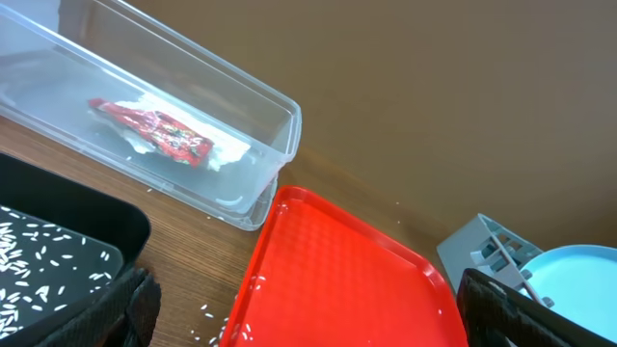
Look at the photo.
fingertips to the tub at (271, 107) ... 39.1 cm.
fingertip distance (the red tray at (337, 280)) ... 29.3 cm.
the wrapper at (155, 126) distance along gripper axis ... 23.4 cm.
required lateral move for the wrapper at (155, 126) ... Left.
